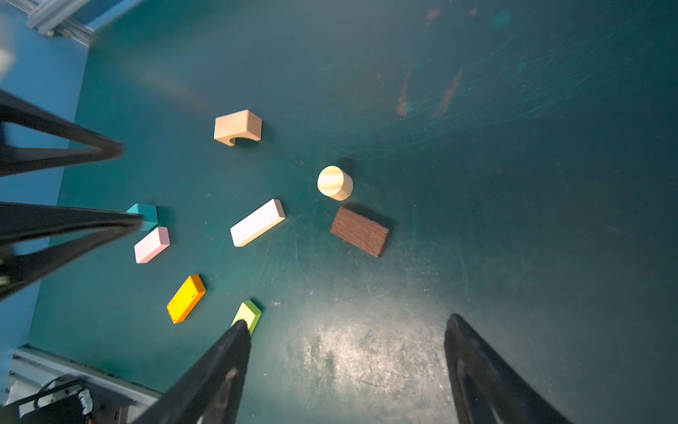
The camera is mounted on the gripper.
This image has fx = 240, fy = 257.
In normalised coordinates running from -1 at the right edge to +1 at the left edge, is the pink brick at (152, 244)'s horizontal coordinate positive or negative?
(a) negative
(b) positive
b
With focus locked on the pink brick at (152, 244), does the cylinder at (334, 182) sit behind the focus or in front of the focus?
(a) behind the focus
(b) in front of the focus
b
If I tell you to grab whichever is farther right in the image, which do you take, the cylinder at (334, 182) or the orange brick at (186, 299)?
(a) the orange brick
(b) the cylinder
b
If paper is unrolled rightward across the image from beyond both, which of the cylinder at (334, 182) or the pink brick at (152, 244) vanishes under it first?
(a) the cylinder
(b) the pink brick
b
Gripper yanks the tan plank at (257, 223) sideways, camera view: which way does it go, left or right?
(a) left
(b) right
b
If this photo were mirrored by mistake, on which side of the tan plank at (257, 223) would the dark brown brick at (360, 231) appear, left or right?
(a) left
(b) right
a
